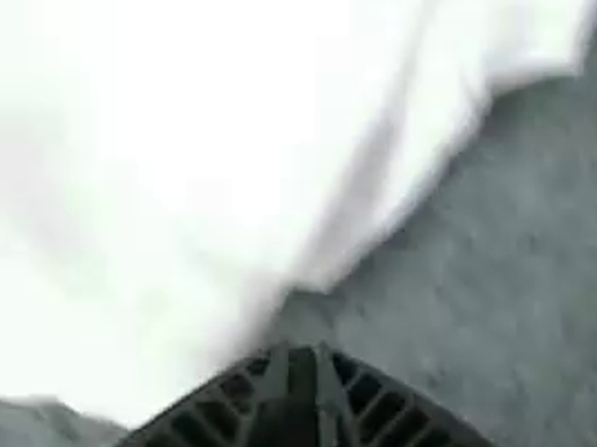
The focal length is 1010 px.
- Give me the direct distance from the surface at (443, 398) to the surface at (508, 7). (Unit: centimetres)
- around 8.0cm
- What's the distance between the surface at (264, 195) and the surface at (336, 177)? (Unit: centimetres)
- around 1.3cm
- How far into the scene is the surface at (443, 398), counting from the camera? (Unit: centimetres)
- around 20.0cm
